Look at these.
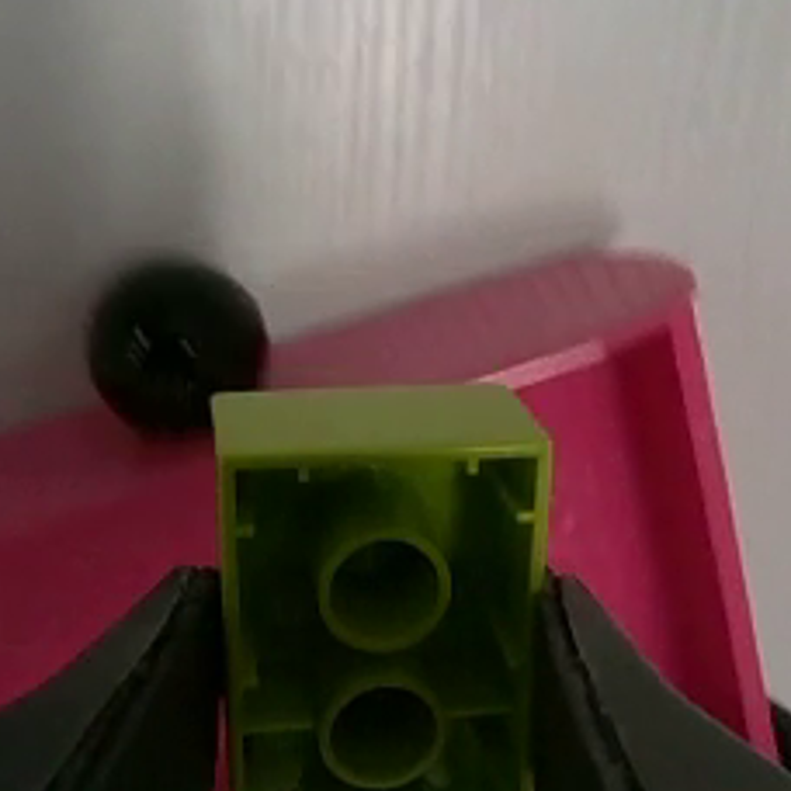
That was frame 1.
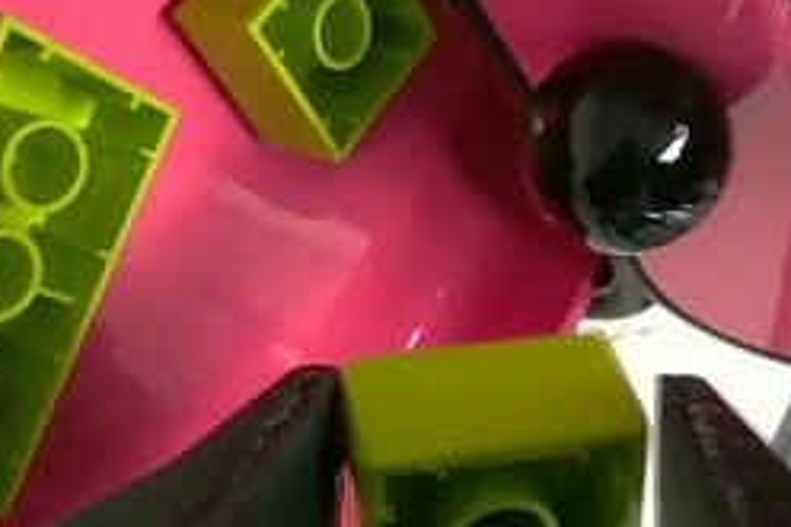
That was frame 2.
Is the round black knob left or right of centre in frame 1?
left
